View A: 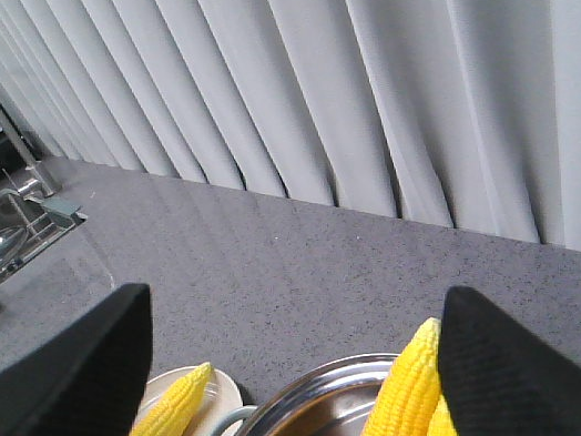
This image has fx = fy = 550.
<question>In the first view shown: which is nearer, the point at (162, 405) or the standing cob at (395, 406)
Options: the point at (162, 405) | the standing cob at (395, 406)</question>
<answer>the standing cob at (395, 406)</answer>
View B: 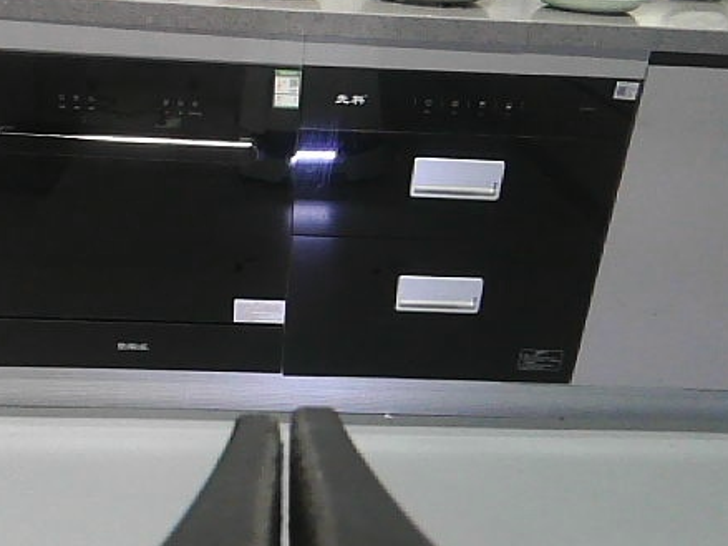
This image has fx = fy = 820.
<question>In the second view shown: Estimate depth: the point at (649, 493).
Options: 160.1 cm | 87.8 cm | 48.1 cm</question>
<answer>160.1 cm</answer>
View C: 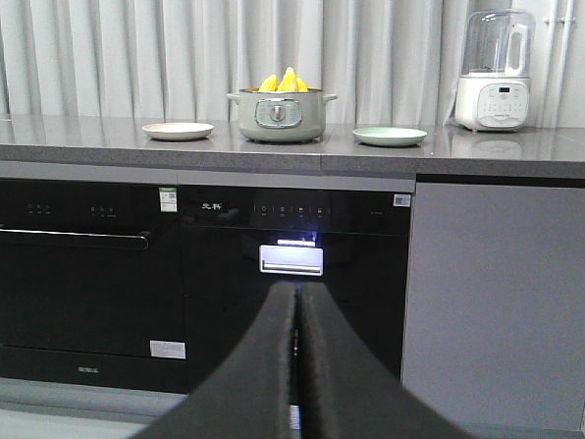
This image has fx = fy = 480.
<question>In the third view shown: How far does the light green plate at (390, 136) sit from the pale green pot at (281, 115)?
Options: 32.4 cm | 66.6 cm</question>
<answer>32.4 cm</answer>
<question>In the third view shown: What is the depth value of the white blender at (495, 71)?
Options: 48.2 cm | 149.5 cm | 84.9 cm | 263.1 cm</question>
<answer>149.5 cm</answer>
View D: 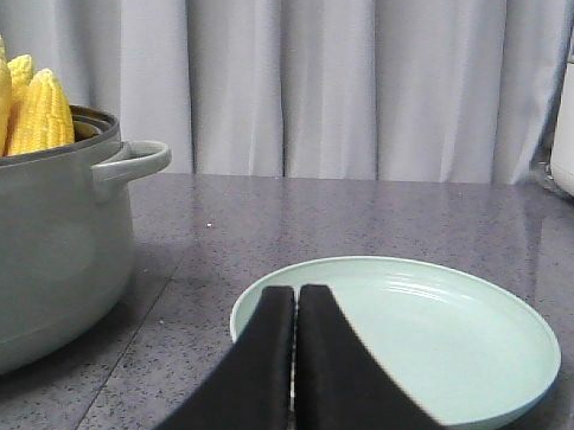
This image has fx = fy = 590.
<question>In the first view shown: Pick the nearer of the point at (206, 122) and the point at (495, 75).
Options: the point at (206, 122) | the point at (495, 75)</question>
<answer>the point at (495, 75)</answer>
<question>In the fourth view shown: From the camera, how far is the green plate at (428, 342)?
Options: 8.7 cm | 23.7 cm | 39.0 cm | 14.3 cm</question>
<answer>39.0 cm</answer>
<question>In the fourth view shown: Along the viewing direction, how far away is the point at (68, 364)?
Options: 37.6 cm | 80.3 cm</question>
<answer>37.6 cm</answer>
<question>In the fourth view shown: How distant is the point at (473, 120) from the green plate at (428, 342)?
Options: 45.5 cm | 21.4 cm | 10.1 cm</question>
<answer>45.5 cm</answer>
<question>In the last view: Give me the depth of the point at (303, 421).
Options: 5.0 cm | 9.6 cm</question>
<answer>9.6 cm</answer>
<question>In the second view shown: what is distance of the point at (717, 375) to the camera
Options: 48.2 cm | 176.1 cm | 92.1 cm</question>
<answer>176.1 cm</answer>
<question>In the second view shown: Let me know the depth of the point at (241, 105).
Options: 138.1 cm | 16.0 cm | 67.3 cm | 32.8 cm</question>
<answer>138.1 cm</answer>
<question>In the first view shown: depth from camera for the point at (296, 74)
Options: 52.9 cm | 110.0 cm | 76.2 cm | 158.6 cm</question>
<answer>76.2 cm</answer>
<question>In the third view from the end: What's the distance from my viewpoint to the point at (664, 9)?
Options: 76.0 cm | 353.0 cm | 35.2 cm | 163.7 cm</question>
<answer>163.7 cm</answer>
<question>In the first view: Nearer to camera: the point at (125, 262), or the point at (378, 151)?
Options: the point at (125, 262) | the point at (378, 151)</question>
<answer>the point at (378, 151)</answer>
